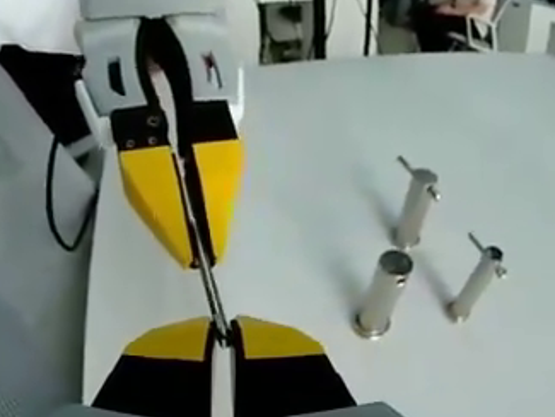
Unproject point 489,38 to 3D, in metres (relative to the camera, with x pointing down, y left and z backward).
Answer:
(-1.232, -1.767, -2.299)

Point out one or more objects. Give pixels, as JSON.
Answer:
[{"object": "cotter pin", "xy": [210, 298]}]

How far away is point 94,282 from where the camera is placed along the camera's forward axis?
0.244m

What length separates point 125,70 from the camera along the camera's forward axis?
14.6cm

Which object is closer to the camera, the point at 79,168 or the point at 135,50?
the point at 135,50

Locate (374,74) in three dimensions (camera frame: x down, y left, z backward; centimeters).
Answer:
(-21.7, -17.1, -56.5)

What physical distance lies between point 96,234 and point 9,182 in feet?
0.289

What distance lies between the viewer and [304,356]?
0.091 metres

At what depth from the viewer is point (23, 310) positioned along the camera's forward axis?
0.209 metres

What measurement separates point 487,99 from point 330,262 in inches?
17.53

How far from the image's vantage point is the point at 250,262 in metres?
0.271

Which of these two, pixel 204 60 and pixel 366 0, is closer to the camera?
pixel 204 60

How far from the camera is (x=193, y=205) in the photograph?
138 mm

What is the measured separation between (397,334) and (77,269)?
256 mm

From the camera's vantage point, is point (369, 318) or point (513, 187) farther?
point (513, 187)

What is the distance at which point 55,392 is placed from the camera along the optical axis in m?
0.201

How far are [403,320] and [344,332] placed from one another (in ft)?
0.144

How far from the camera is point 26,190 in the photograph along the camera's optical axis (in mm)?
246
